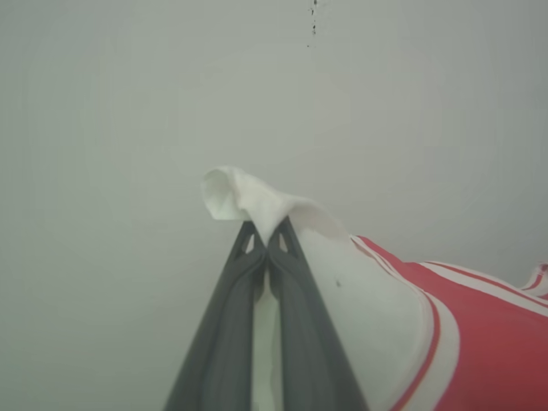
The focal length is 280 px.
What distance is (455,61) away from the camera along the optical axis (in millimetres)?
447

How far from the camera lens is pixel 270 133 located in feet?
1.444

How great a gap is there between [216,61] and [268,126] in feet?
0.390

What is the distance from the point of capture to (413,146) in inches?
18.95

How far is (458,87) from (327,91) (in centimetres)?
23.8

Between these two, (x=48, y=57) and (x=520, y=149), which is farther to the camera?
(x=520, y=149)

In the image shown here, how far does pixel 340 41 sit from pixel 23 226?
0.534 meters

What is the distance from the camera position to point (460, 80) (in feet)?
1.513

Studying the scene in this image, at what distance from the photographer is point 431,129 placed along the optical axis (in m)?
0.479

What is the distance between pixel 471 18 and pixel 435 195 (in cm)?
29.9

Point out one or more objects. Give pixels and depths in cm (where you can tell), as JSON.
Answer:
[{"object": "white sleeve", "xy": [254, 199]}, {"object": "pale wall", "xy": [84, 113], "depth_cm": 38.5}]

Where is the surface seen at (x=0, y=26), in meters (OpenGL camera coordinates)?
(-0.357, 0.233, -0.335)

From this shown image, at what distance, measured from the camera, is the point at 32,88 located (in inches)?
14.17

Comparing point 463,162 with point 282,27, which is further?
point 463,162

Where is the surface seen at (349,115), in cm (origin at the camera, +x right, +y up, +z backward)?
(12.4, 14.9, -45.3)

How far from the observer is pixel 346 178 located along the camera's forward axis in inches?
18.72

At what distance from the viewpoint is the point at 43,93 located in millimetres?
366
